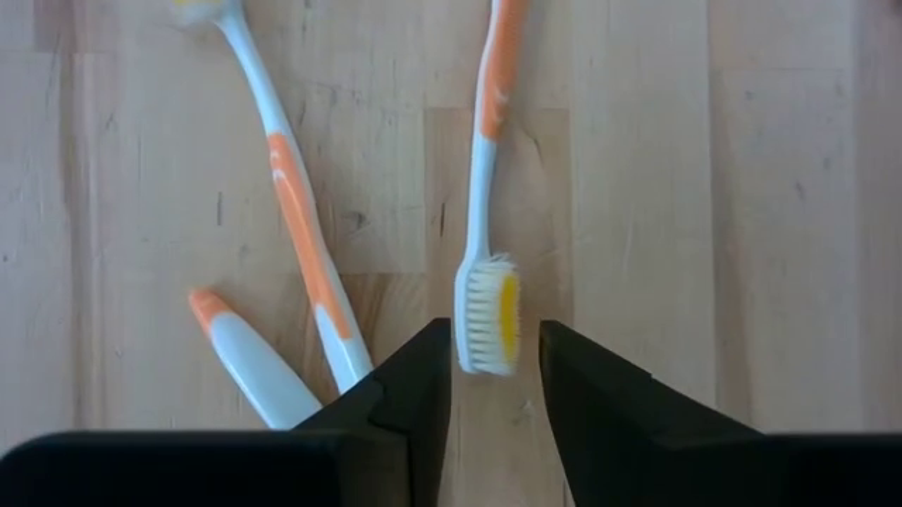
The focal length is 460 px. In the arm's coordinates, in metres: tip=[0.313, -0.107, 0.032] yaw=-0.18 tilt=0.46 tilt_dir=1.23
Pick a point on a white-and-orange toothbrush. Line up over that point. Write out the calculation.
White-and-orange toothbrush: pixel (486, 282)
Spot straight below the gripper: (489, 334)
Gap right in the image ≈ -0.001 m
Gap up in the image ≈ 0.014 m
Image right, in the arm's axes = (cos(yaw), sin(yaw)) = (cos(-0.18), sin(-0.18)) = (0.984, -0.179)
Image up, in the arm's axes = (-sin(yaw), cos(yaw)) = (0.179, 0.984)
Move = gap right * image right + gap up * image up = -0.001 * (0.984, -0.179) + 0.014 * (0.179, 0.984) = (0.002, 0.014) m
New position = tip + move = (0.313, -0.107) + (0.002, 0.014) = (0.315, -0.093) m
Distance to move = sqrt(0.002^2 + 0.014^2) = 0.014 m
Lined up before the move (within 0.02 m)? 0.014 < 0.02, so yes
